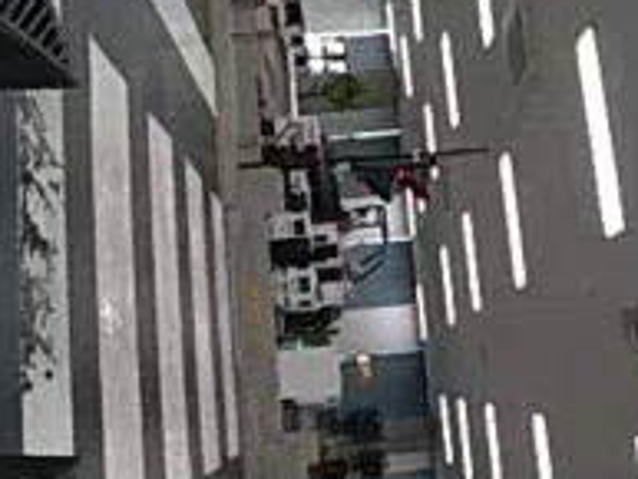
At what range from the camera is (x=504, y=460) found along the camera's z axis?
7862 mm

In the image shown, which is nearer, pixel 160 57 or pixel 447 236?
pixel 160 57

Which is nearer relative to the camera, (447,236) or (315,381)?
(315,381)

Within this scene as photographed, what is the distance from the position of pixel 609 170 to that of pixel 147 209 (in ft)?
8.88

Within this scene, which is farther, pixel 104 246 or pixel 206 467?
pixel 206 467

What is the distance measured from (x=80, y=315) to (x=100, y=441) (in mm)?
549

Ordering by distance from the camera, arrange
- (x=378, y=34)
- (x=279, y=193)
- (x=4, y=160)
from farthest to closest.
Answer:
(x=378, y=34), (x=279, y=193), (x=4, y=160)

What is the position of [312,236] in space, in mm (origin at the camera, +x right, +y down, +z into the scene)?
(-89, -41, 10125)

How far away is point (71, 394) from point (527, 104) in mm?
4450

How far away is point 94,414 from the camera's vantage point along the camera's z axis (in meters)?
2.97

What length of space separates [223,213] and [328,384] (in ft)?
10.94

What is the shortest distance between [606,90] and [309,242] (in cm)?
573.0

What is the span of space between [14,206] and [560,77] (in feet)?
12.71

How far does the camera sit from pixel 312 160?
9.24 m

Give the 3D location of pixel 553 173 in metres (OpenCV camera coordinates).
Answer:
(1.759, -0.494, 5.363)

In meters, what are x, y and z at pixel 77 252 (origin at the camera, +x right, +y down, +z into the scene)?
(-0.996, 0.056, 2.990)

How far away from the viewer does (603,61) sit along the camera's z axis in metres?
4.21

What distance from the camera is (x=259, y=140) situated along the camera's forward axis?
23.722 feet

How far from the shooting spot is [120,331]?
3.39 m

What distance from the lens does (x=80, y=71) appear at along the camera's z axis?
3.25 metres

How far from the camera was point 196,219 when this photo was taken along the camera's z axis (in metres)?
5.39

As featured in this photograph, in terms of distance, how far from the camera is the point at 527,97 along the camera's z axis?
5.88 metres

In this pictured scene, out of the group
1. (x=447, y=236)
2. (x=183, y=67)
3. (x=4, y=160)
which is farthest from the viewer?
(x=447, y=236)
